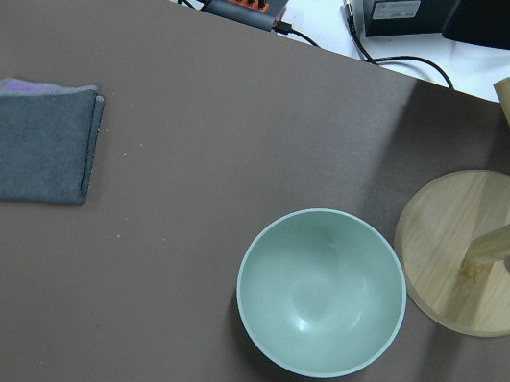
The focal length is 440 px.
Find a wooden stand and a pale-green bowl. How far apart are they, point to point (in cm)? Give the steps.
Wooden stand: at (449, 234), depth ~ 39.9 cm
Pale-green bowl: at (322, 293), depth ~ 40.3 cm
Gap in the image plane ~ 12.6 cm
Depth gap = 40.3 - 39.9 = 0.4 cm
Straight-line distance = sqrt(gap in the image plane**2 + depth gap**2) = sqrt(12.6**2 + 0.4**2) = 12.6 cm
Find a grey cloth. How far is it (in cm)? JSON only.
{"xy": [35, 142], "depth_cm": 45.6}
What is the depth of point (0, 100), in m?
0.472
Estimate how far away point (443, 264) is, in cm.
39.5
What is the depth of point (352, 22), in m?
0.579
